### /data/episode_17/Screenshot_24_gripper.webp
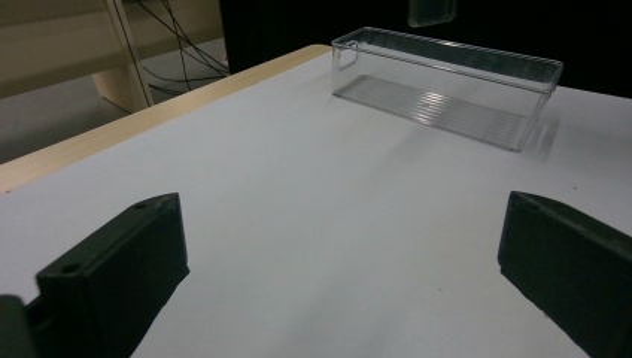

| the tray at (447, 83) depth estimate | 37.7 cm |
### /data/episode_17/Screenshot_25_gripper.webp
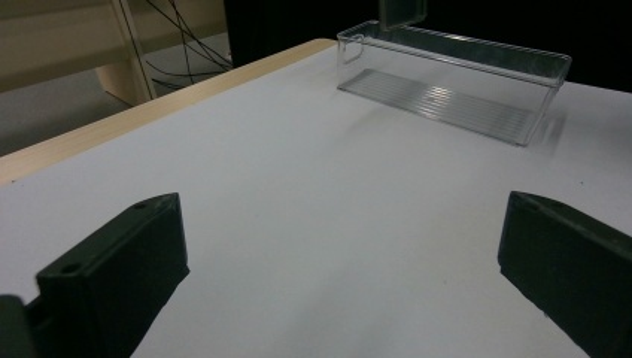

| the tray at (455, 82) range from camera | 37.8 cm |
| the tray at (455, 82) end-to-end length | 25.4 cm |
